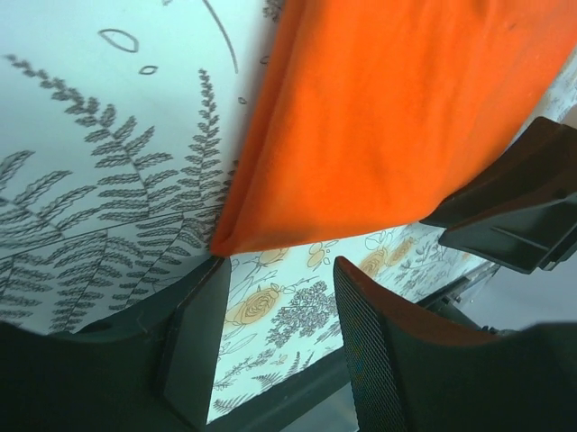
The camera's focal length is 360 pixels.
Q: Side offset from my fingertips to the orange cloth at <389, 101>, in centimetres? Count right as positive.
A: 4.7
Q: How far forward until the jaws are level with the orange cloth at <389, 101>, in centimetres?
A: 5.3
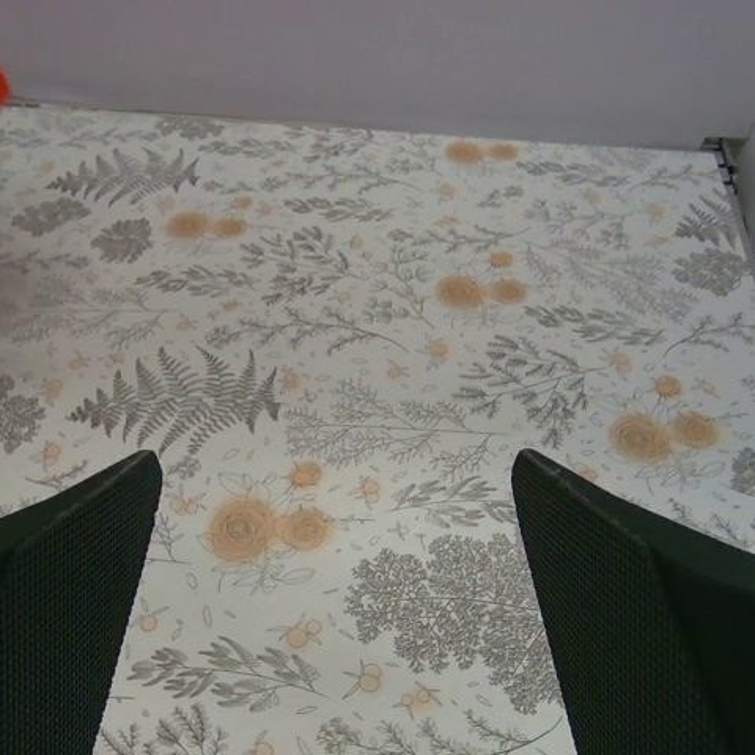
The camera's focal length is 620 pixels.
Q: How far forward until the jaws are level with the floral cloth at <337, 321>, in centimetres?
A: 28.1
